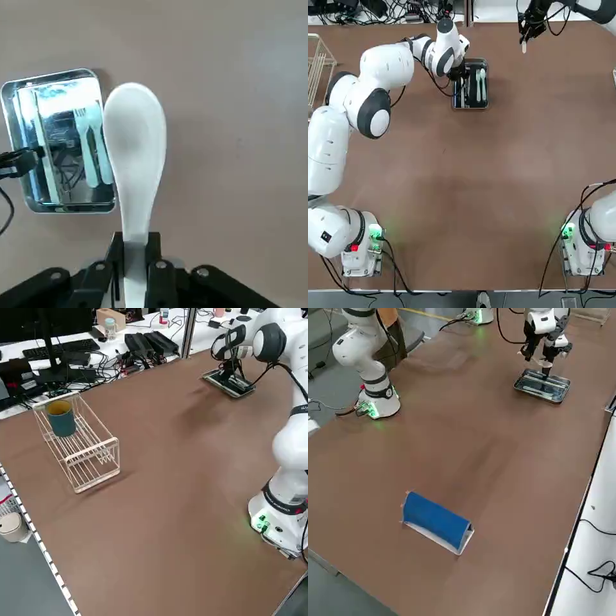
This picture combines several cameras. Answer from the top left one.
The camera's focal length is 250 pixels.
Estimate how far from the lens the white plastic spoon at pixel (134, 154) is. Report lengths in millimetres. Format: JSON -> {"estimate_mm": 139}
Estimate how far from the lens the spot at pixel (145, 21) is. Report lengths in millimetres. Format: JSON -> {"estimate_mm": 401}
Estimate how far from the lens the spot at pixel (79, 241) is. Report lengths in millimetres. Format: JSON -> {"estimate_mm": 531}
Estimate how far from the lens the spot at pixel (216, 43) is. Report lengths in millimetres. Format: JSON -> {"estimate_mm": 384}
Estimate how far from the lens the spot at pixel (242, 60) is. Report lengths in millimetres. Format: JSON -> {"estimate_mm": 380}
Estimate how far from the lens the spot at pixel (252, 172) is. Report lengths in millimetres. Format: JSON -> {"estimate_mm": 415}
